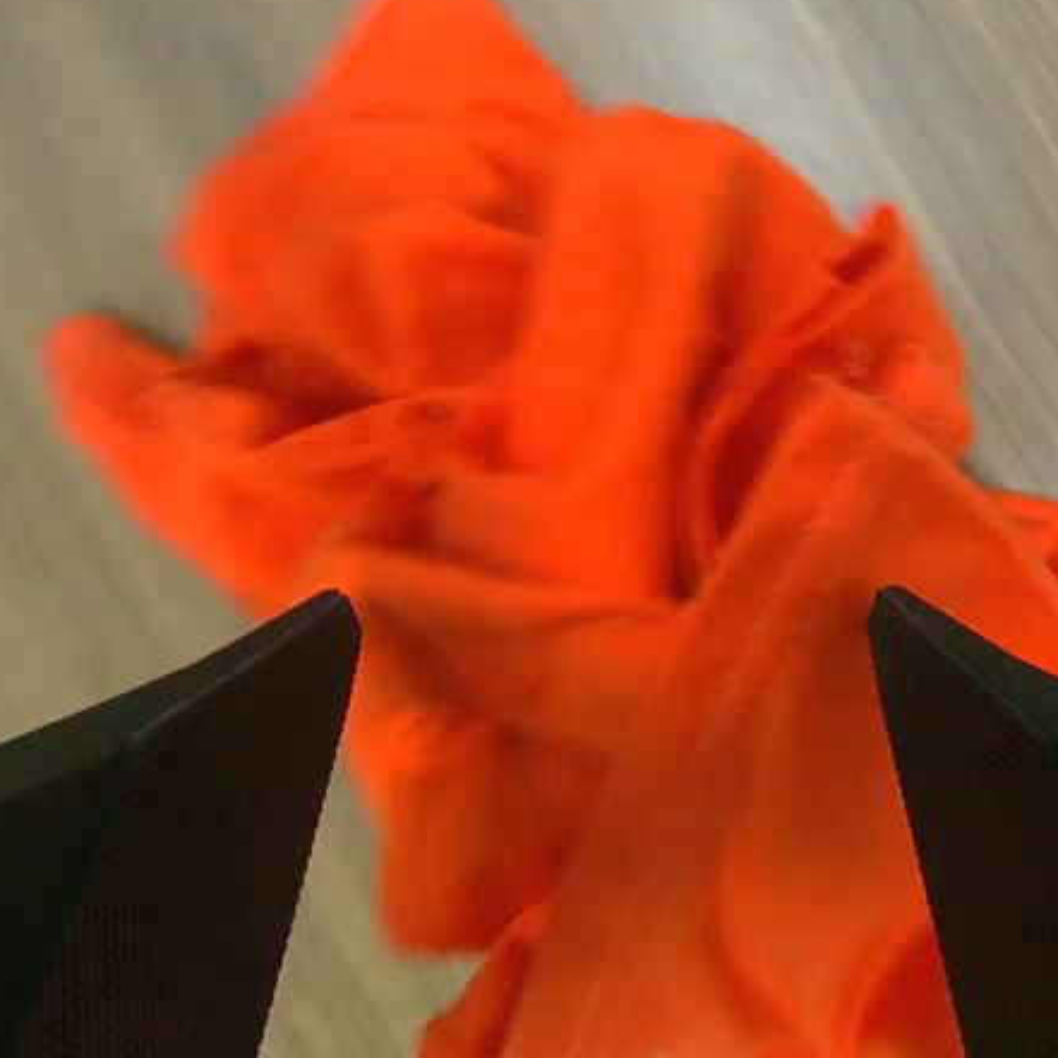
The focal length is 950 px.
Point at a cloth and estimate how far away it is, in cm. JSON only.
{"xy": [550, 380], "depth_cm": 17.6}
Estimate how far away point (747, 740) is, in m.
0.15
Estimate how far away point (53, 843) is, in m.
0.07
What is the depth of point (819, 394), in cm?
15.1
